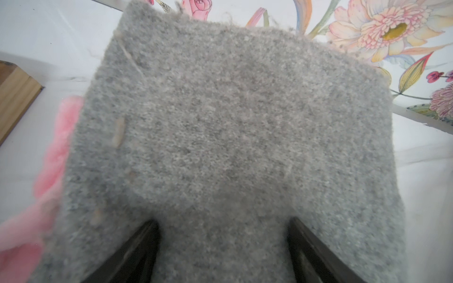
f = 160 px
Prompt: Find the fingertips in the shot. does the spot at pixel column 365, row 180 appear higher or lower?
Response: higher

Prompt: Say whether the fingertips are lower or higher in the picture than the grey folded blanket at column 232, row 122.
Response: lower

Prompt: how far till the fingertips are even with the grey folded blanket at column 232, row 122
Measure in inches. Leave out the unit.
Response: 1.5

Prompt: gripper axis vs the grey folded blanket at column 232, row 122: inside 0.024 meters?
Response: no

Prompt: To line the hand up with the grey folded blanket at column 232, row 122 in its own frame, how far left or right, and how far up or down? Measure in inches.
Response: right: 0.2 / up: 1.9

